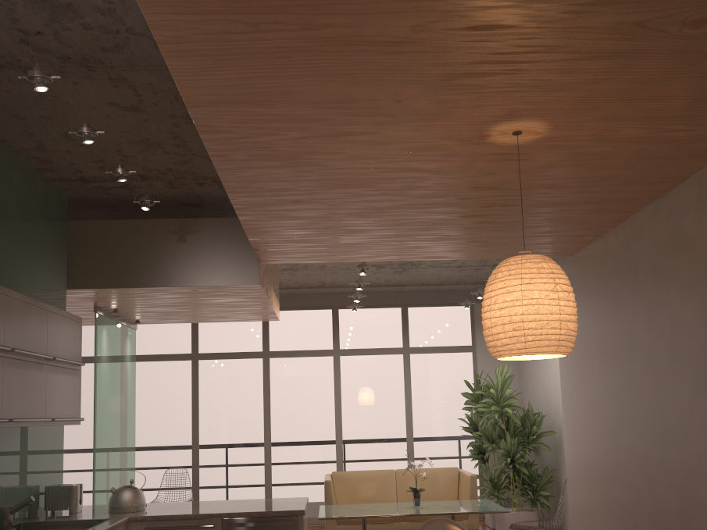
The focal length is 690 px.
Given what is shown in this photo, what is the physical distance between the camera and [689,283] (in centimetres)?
388

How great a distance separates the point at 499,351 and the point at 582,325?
2.87 metres

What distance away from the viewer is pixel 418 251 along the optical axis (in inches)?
214

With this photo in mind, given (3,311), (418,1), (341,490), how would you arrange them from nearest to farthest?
(418,1) → (3,311) → (341,490)

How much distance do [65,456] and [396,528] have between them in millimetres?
4917

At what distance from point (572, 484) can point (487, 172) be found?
3287mm

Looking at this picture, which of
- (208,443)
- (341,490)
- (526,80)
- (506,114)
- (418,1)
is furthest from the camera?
(208,443)

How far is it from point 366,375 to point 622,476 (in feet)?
17.8

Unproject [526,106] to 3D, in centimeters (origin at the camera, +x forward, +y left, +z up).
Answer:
(295, -73, 66)

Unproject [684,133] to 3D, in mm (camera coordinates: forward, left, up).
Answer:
(3290, -1551, 610)

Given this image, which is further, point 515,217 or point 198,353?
point 198,353

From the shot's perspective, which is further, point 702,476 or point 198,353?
point 198,353

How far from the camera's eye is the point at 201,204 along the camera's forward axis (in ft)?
20.0

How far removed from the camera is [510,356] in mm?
2897

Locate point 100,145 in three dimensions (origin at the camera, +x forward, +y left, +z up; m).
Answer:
(4.77, 1.71, 0.80)

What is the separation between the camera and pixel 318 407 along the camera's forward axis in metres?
9.78

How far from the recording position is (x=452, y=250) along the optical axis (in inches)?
215

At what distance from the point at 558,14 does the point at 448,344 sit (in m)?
8.01

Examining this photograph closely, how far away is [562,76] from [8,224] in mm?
3681

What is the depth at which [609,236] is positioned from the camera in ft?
16.4

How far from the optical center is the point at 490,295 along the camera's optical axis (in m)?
2.98

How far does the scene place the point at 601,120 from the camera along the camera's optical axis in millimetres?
3115

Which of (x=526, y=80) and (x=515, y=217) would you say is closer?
(x=526, y=80)
